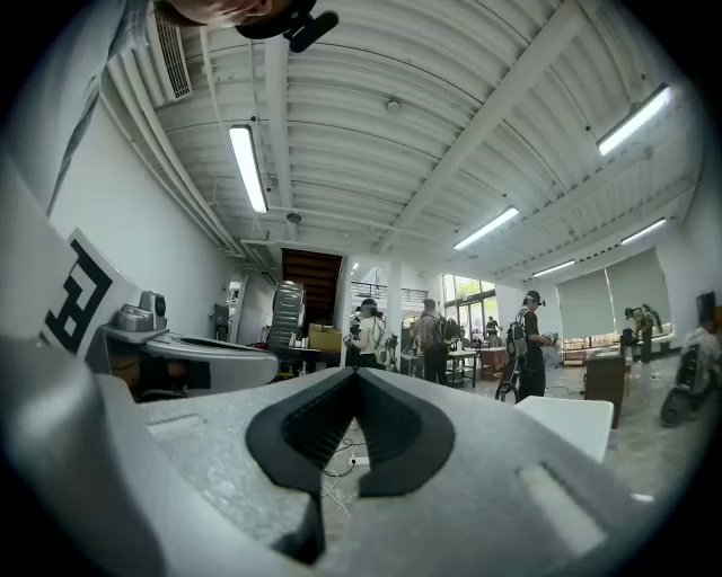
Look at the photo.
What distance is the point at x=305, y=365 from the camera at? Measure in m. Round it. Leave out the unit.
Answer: 2.34
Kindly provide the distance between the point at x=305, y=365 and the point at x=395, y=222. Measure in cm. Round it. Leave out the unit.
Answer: 261
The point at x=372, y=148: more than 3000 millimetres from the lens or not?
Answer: no
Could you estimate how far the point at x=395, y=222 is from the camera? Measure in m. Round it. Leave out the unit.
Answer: 2.60
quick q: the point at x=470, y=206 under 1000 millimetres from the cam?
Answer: no
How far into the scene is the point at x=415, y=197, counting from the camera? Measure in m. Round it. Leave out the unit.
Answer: 2.00
